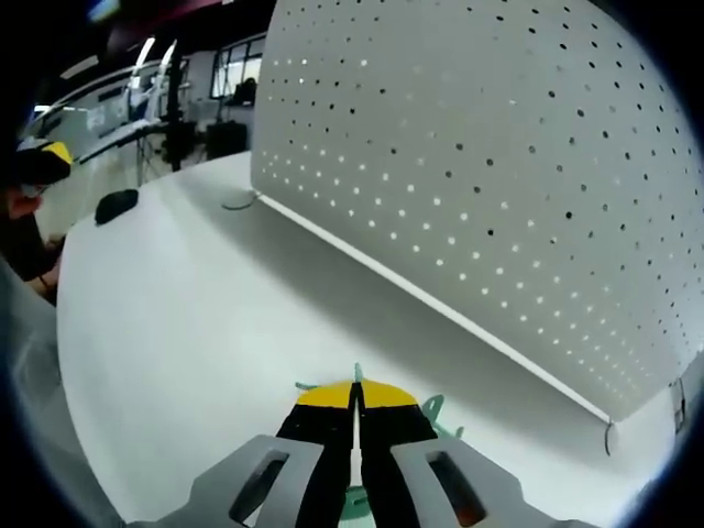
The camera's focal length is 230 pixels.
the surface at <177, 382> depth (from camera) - 120 mm
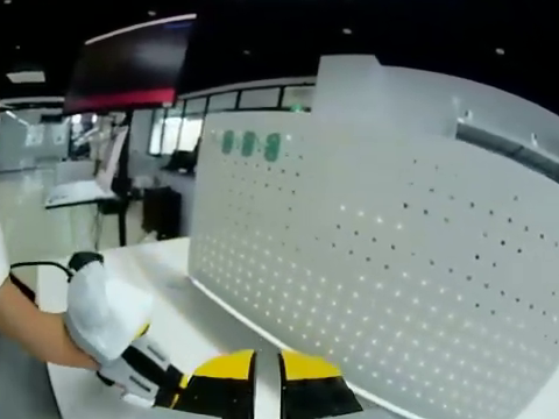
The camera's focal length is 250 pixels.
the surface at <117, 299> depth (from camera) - 158 mm
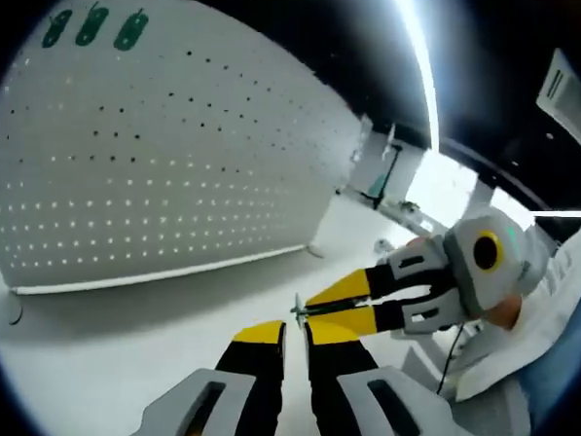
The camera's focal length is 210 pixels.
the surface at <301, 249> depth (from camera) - 554 mm
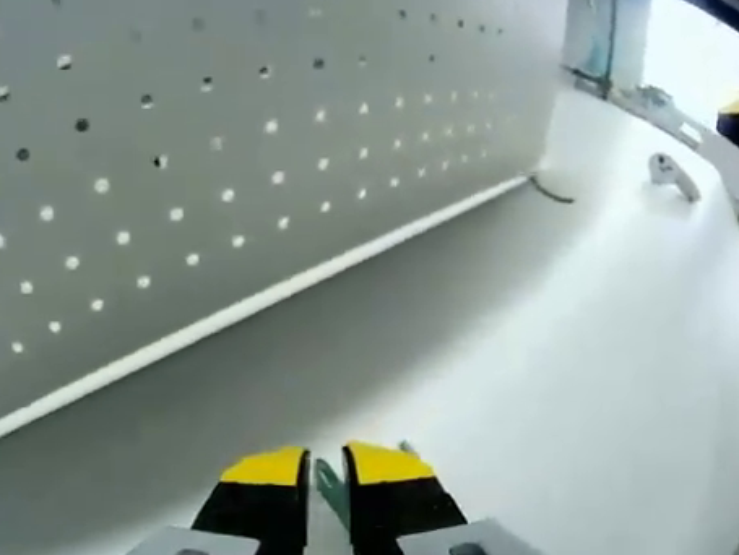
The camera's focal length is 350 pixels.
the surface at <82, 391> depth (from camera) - 131 mm
